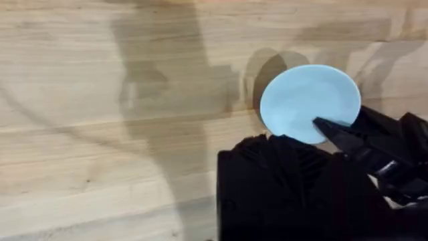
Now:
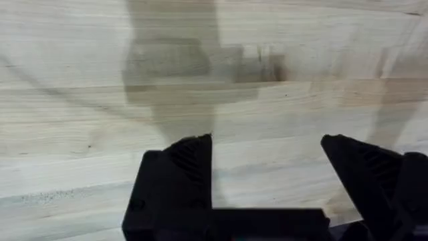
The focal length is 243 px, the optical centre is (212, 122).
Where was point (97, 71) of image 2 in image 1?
[96, 110]
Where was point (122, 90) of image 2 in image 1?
[121, 125]
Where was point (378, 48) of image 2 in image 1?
[354, 73]
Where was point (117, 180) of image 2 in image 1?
[115, 213]
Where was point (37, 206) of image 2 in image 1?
out of view
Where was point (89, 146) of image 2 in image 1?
[87, 181]
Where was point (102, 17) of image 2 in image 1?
[100, 62]
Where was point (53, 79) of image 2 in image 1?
[55, 120]
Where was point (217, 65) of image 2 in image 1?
[207, 98]
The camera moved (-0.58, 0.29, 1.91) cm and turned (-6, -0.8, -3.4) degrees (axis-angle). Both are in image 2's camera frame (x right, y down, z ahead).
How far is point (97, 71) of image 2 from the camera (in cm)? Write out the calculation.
Match in image 1: (96, 110)
Lens distortion: small
With the camera's turn undone = (96, 110) rotated by (6, 0.8, 3.4) degrees = (100, 78)
Disparity in y = 78 - 71 = 7 px, too small to triangulate
Estimated depth ≈ 25.6 cm
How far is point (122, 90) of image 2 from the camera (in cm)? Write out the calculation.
Match in image 1: (121, 125)
Lens distortion: small
With the camera's turn undone = (121, 125) rotated by (6, 0.8, 3.4) degrees = (125, 94)
Disparity in y = 94 - 90 = 4 px, too small to triangulate
Estimated depth ≈ 27.3 cm
